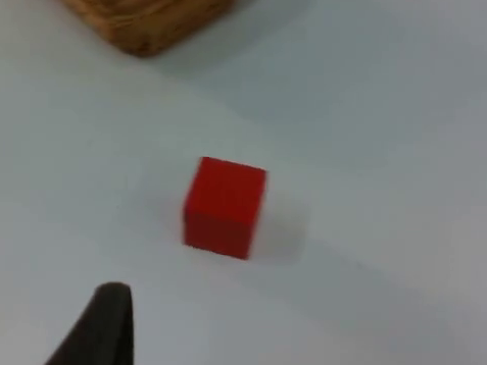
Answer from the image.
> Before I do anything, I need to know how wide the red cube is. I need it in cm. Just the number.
4.8
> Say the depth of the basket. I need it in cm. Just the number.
52.5
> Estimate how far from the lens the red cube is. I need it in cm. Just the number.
42.5
